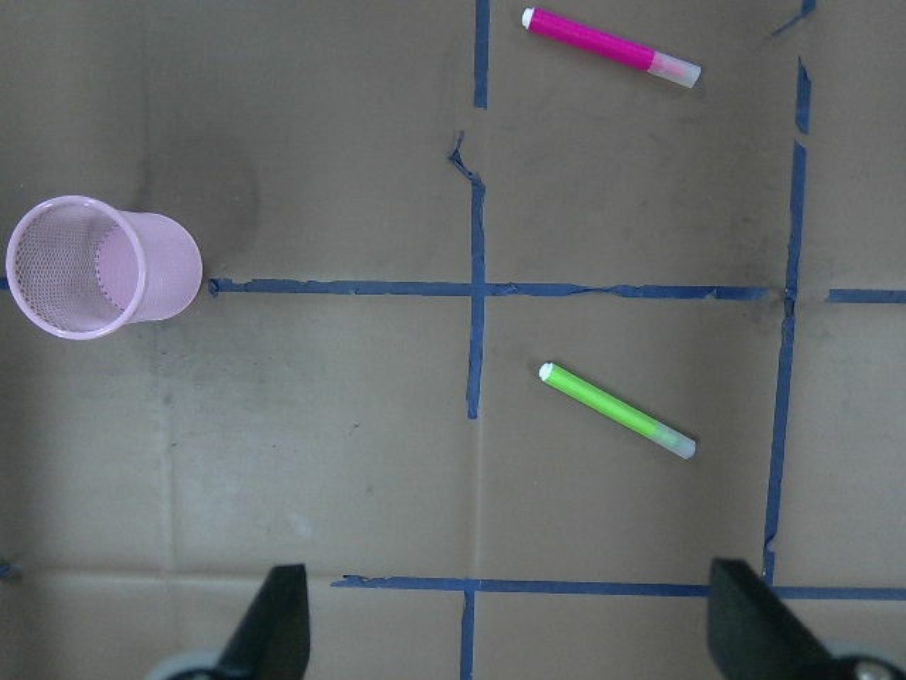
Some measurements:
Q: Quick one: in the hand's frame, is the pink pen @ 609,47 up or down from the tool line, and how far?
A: Move the gripper 24 centimetres up.
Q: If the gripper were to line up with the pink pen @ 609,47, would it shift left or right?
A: Pretty sure it's right.
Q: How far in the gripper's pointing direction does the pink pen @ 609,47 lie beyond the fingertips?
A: Approximately 33 centimetres.
